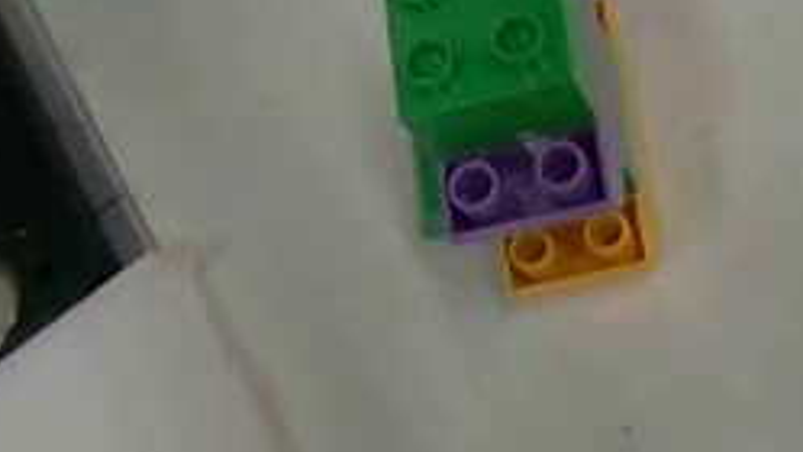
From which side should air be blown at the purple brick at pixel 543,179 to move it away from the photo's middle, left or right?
Left
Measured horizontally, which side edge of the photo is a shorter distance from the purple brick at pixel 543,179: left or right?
Right
